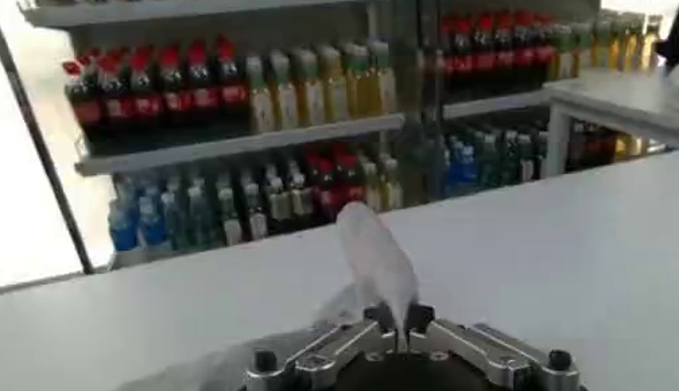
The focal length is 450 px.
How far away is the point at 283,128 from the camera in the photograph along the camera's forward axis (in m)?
1.28

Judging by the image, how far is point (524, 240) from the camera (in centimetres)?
48.3

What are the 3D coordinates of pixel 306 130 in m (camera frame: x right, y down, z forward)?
(-0.090, -0.184, 1.268)

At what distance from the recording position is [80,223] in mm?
1879

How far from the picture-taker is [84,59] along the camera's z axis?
122.1 centimetres

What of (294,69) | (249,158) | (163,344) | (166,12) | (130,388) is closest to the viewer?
(130,388)

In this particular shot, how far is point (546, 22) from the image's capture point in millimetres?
1373

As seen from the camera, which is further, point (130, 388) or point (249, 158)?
point (249, 158)

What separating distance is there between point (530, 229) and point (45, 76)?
174.9cm

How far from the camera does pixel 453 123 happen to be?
159.0cm

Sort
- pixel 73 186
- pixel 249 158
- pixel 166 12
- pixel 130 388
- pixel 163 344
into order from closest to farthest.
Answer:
pixel 130 388
pixel 163 344
pixel 166 12
pixel 249 158
pixel 73 186

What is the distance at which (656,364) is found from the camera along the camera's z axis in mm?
305

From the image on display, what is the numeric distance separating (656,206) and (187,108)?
106.8 centimetres

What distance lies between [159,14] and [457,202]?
0.93m

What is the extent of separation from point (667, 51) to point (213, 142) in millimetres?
1346

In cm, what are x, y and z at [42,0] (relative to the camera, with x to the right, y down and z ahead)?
(-68.9, -45.3, 109.0)

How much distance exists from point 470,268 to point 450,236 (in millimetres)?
69

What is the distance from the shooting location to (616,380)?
0.30m

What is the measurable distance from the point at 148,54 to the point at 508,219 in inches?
43.67

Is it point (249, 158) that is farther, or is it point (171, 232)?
point (249, 158)

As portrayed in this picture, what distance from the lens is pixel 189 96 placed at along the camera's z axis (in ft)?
3.92

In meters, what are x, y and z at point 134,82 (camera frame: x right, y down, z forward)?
(-0.513, -0.282, 1.157)
